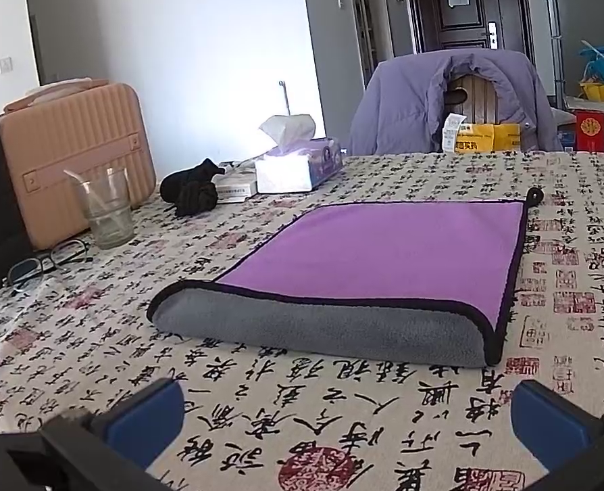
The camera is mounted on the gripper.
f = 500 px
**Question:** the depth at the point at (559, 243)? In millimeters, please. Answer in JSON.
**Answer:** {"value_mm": 451}

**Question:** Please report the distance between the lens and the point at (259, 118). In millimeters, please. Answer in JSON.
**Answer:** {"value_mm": 3304}

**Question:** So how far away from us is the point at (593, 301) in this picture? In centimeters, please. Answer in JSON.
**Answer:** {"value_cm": 34.0}

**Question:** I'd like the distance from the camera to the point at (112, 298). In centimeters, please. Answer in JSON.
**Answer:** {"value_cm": 52.4}

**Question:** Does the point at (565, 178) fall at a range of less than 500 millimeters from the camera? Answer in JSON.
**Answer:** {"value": false}

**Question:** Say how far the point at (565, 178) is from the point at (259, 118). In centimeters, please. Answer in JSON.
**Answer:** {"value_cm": 284.8}

